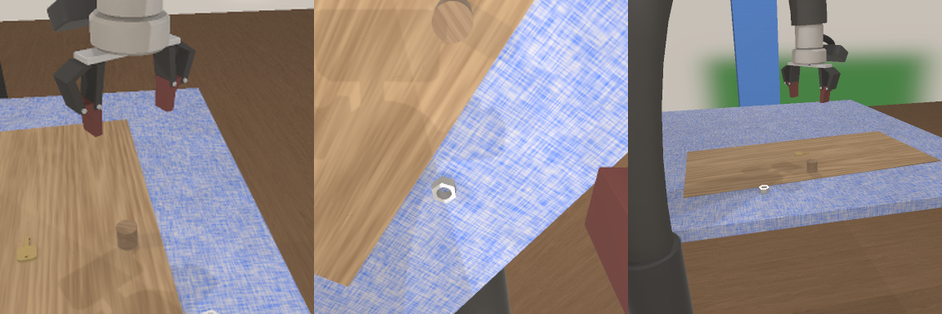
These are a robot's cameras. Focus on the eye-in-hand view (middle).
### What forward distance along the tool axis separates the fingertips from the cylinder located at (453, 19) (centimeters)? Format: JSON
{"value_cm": 14.9}

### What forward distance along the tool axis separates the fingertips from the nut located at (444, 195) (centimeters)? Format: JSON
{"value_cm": 16.8}

